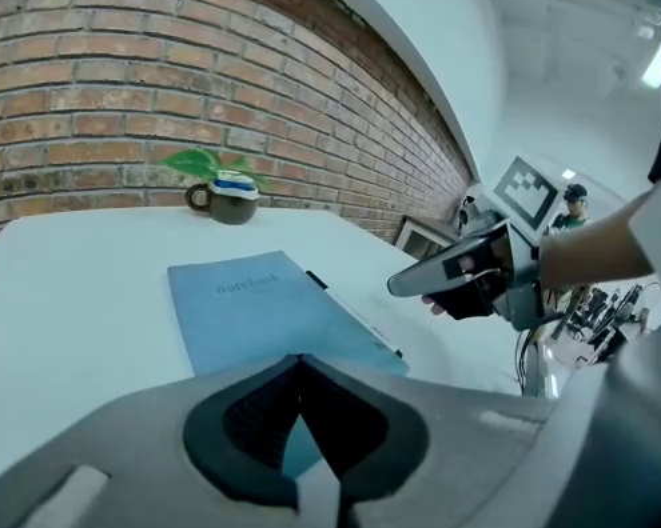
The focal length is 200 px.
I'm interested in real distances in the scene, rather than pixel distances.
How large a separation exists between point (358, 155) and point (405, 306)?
0.71 m

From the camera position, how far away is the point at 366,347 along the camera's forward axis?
0.599 ft

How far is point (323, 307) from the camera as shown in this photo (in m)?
0.21

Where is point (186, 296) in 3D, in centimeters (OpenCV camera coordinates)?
(-13.1, 3.2, 15.6)

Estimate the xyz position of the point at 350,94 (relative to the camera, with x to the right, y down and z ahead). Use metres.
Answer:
(0.090, -0.602, 0.590)

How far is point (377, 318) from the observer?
9.50 inches

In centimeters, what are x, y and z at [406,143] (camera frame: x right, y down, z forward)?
(42.4, -63.8, 96.8)

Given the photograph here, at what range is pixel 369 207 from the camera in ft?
3.36

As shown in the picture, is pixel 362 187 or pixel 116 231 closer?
pixel 116 231

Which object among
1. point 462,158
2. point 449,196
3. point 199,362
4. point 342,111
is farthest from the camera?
point 449,196

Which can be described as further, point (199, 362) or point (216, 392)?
point (199, 362)

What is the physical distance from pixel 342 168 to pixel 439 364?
0.74 metres

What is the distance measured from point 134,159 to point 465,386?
2.260 feet

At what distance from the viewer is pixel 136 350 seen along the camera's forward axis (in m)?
0.10

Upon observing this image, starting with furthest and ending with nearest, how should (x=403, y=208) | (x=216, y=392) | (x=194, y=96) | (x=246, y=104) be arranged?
(x=403, y=208), (x=246, y=104), (x=194, y=96), (x=216, y=392)

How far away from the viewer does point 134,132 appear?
0.26 meters

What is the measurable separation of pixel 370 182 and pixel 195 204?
2.641 feet

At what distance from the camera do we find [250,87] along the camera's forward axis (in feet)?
1.25

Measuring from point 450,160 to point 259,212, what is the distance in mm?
1807

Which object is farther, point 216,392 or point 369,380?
point 369,380

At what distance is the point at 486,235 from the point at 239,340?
23.2 cm

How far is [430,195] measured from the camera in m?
1.56

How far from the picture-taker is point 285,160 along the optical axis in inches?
22.46
